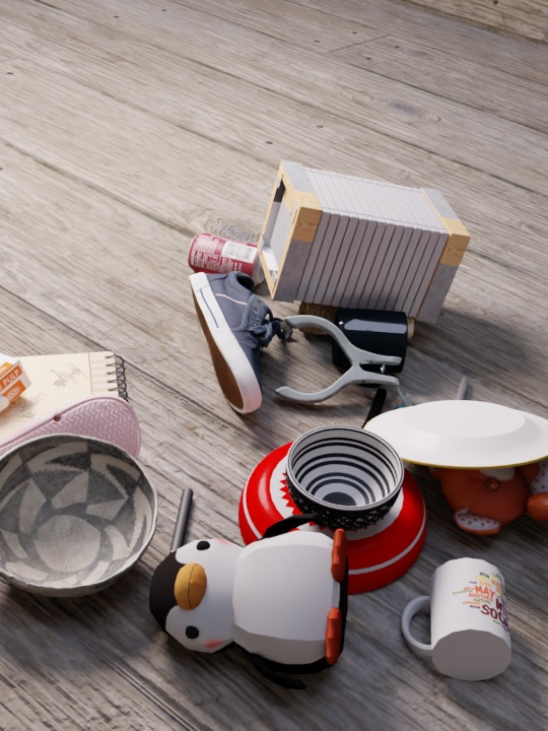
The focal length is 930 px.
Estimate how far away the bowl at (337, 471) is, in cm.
96.1
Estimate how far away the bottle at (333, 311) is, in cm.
134.3
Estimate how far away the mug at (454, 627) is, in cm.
90.9
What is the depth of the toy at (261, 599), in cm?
88.0
